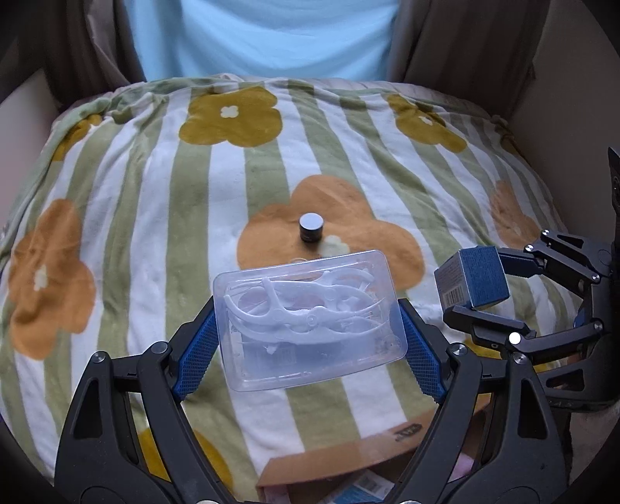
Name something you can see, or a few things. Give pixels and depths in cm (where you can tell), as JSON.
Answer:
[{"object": "small black jar", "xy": [311, 228], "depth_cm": 34.2}, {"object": "cardboard box", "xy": [329, 458]}, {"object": "blanket", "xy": [136, 194], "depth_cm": 33.4}]

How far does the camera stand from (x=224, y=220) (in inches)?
14.22

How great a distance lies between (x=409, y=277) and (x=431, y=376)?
0.959ft

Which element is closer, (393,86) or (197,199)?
(197,199)

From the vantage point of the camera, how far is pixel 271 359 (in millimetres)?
89

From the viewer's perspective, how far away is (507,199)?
0.498 metres

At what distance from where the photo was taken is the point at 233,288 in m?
0.100

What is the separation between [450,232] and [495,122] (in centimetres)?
78.1

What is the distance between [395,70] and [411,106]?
318 mm

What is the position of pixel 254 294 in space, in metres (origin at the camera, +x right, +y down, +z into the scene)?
(-0.024, 0.025, 0.099)

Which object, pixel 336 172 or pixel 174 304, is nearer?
pixel 174 304

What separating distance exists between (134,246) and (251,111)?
15.57 inches

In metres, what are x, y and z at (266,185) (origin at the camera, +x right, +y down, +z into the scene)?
(-0.075, -0.087, 0.396)

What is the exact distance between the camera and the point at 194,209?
14.05 inches

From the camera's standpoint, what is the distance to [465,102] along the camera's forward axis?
2.536ft

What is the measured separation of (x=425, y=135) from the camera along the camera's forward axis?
21.89 inches

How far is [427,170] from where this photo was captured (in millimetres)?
487

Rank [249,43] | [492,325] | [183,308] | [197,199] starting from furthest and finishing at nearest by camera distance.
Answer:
[249,43] > [197,199] > [183,308] > [492,325]
